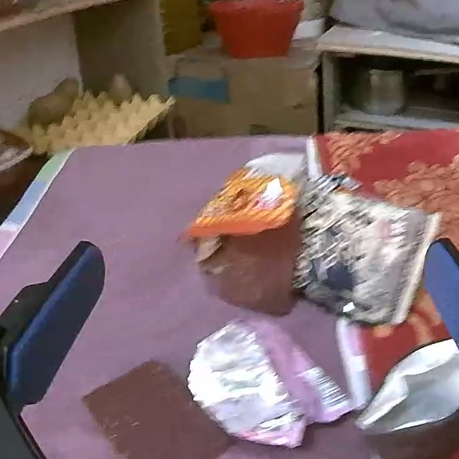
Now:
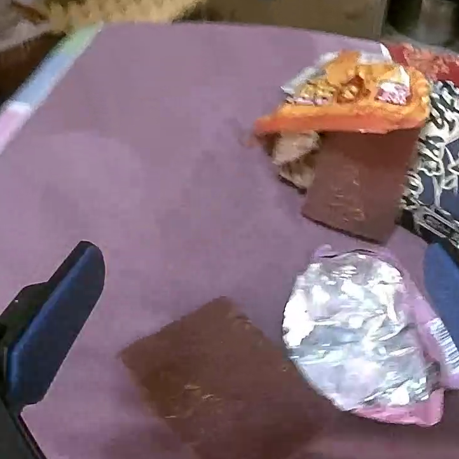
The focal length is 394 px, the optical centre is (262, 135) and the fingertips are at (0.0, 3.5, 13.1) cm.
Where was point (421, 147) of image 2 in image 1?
[302, 237]
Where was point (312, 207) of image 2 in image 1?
[225, 291]
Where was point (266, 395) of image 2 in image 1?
[178, 424]
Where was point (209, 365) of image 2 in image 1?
[143, 405]
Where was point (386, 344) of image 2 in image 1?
[267, 388]
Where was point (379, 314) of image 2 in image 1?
[261, 367]
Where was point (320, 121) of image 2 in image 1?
[218, 228]
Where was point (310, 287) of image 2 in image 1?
[210, 349]
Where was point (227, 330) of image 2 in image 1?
[155, 381]
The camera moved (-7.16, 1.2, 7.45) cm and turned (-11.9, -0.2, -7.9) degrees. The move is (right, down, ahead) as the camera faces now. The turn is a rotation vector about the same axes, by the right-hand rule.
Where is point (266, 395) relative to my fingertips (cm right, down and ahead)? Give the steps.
Match in image 1: (178, 424)
Lens distortion: too large to triangulate
Estimated depth ≈ 13.9 cm
Right of the camera ≈ 0.2 cm
Down from the camera ≈ 10.9 cm
Offset = (right, down, depth) - fingertips = (0.2, 10.9, 13.9) - (0.0, 3.5, 13.1) = (0.2, 7.4, 0.8) cm
Between the fingers? no
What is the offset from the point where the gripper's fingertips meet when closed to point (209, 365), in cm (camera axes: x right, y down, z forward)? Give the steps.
Match in image 1: (143, 405)
Lens distortion: too large to triangulate
Estimated depth ≈ 14.8 cm
Right of the camera ≈ -2.3 cm
Down from the camera ≈ 10.0 cm
Offset = (right, down, depth) - fingertips = (-2.3, 10.0, 14.8) - (0.0, 3.5, 13.1) = (-2.3, 6.5, 1.7) cm
Between the fingers? no
